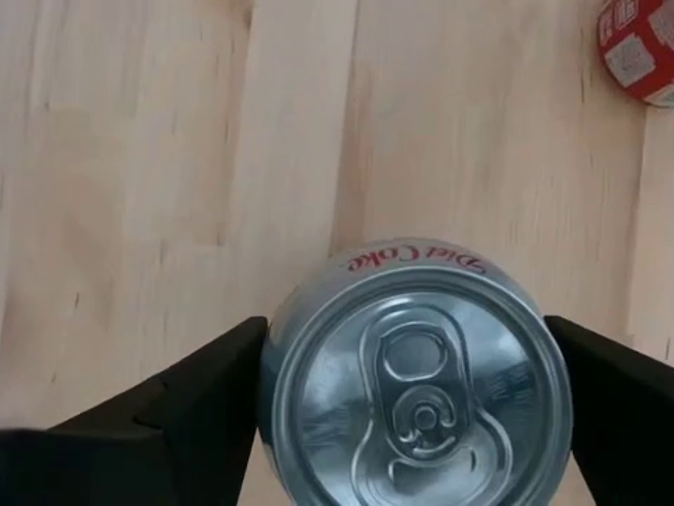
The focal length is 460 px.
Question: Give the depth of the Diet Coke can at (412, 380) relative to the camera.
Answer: 8.2 cm.

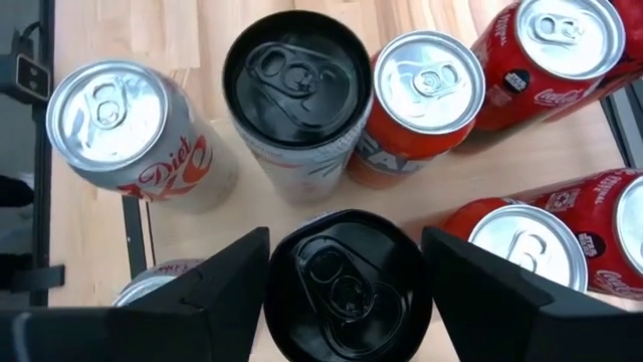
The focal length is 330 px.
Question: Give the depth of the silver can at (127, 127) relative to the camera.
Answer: 14.7 cm.

